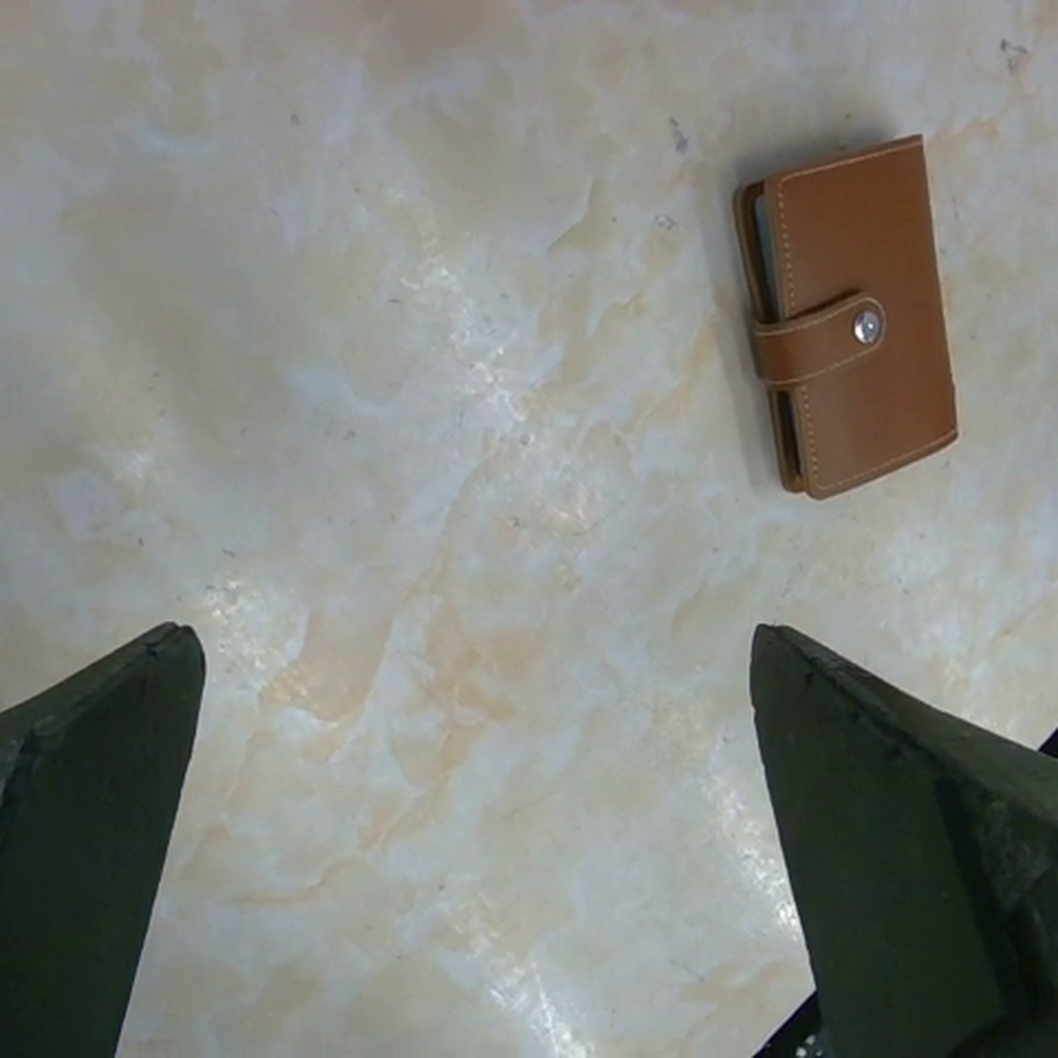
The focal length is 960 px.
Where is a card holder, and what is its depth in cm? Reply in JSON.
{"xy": [851, 351], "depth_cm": 29.7}
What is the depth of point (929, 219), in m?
0.31
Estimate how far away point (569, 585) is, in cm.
29.6
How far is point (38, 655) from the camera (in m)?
0.23
